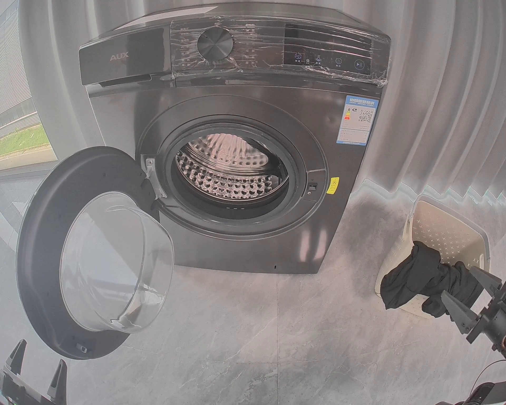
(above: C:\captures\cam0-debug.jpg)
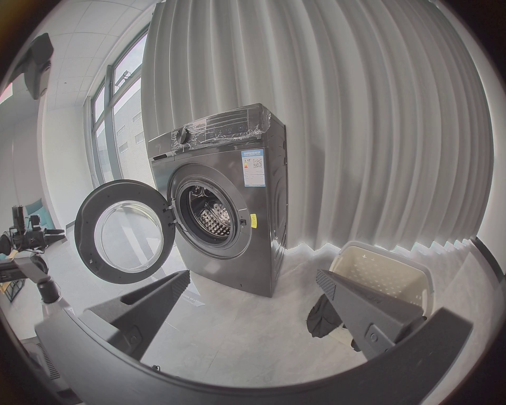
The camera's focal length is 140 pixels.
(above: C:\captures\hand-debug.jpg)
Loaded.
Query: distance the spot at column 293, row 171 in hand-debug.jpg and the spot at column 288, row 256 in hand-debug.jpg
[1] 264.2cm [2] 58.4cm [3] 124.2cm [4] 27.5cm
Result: 2
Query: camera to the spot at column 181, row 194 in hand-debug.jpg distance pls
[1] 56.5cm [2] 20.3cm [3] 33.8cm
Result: 1
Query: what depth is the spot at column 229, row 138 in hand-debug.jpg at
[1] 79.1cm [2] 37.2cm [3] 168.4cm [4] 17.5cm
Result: 2
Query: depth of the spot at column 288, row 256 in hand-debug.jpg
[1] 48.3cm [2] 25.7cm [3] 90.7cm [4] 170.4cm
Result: 3
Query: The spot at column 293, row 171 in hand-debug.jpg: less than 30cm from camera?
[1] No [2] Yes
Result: 1
